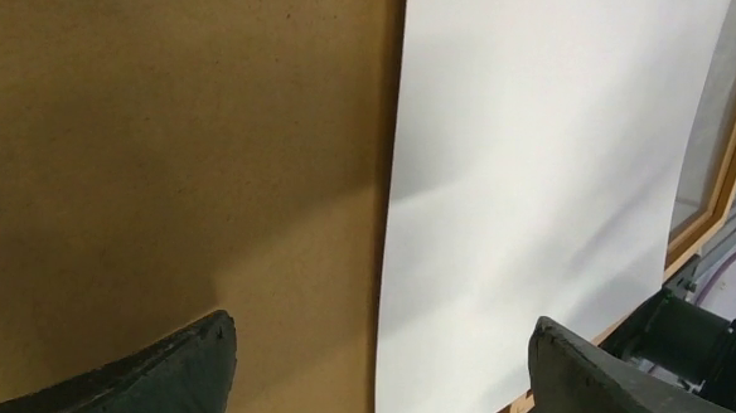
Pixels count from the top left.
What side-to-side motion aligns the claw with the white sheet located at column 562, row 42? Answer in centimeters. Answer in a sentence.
To be in line with the white sheet located at column 562, row 42, the fingertips should slide 7.0 centimeters right.
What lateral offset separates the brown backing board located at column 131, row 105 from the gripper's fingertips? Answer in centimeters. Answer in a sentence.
The arm's lateral step to align the jaws with the brown backing board located at column 131, row 105 is 5.6 centimeters left.
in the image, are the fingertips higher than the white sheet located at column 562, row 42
No.
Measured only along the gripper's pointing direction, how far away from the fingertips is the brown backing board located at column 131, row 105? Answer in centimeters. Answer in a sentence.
The brown backing board located at column 131, row 105 lies ahead of the gripper tips, along the gripper axis, by 2.4 centimeters.
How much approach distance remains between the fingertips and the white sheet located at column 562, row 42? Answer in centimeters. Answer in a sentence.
The white sheet located at column 562, row 42 lies ahead of the gripper tips, along the gripper axis, by 12.9 centimeters.
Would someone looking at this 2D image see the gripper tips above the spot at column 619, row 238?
No.
